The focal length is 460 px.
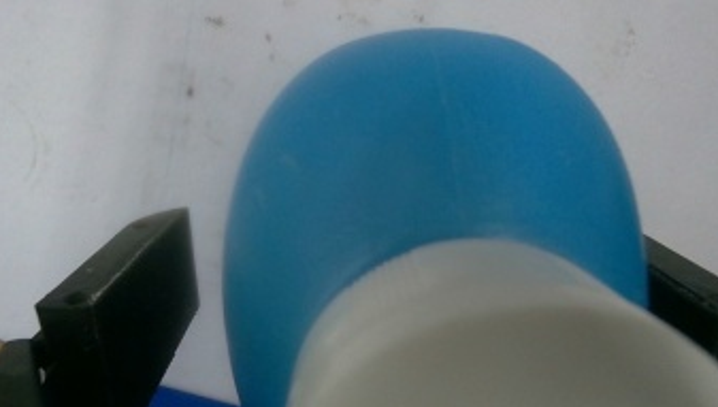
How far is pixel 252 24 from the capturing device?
0.197 metres

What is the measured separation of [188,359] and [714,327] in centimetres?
22.1

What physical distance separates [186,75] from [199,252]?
82 millimetres

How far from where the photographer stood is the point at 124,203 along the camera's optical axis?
0.691 feet

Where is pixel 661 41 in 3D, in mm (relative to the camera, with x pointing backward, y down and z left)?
(-206, -69, -128)

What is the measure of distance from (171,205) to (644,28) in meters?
0.221

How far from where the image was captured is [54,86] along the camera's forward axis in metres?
0.198

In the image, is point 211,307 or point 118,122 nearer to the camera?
point 118,122

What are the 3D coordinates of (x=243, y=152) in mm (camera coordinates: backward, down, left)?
(-208, -23, 52)

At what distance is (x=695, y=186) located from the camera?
0.727 ft

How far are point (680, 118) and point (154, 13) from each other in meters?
0.234

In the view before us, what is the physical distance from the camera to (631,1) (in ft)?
0.663

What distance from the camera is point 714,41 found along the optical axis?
0.207m

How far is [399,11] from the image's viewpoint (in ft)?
0.651

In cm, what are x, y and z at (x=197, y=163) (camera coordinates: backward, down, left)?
(-20.8, -1.9, 7.4)

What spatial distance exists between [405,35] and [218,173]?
0.331 ft

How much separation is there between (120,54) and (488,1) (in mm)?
159

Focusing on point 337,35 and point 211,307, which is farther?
point 211,307

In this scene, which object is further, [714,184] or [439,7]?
[714,184]

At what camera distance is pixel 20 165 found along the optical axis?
205 millimetres

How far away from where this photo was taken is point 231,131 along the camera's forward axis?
0.676 ft
